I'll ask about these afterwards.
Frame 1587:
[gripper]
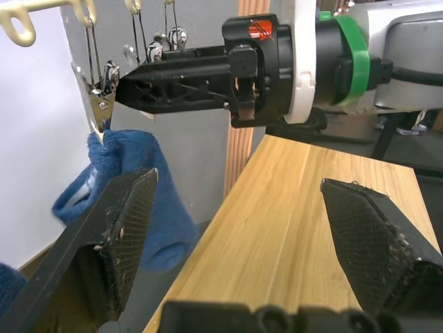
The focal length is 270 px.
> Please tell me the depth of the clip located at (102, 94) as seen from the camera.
Somewhere near 5.7 inches.
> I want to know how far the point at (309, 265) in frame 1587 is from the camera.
Approximately 12.8 inches.
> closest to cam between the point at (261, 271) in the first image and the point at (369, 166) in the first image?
The point at (261, 271) in the first image is closer.
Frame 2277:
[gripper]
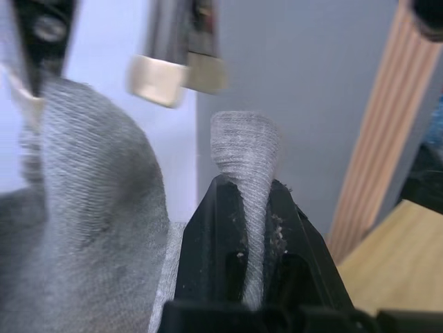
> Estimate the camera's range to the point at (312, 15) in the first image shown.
I'd say 5.2 inches.
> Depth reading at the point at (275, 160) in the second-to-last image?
21.2 inches from the camera.
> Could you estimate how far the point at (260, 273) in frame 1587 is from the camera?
The depth is 12.4 inches.
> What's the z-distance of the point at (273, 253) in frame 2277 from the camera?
Its depth is about 2.6 inches.
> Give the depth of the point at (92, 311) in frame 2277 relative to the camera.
It's 3.1 inches away.
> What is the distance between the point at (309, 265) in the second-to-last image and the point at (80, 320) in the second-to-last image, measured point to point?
roughly 12.2 inches
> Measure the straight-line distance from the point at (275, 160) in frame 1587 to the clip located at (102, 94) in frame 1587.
About 16.9 inches.
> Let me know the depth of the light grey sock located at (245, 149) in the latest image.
The depth is 3.2 inches.
